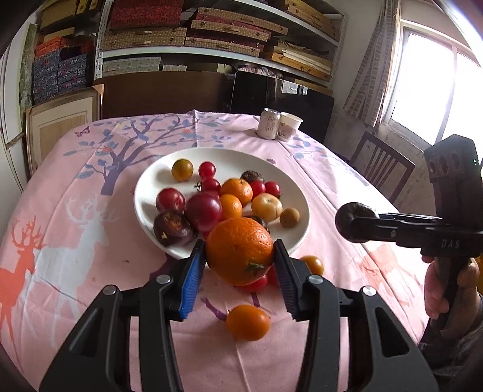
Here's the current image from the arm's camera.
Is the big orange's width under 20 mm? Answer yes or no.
no
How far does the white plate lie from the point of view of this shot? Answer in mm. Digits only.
298
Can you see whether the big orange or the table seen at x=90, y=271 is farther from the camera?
table
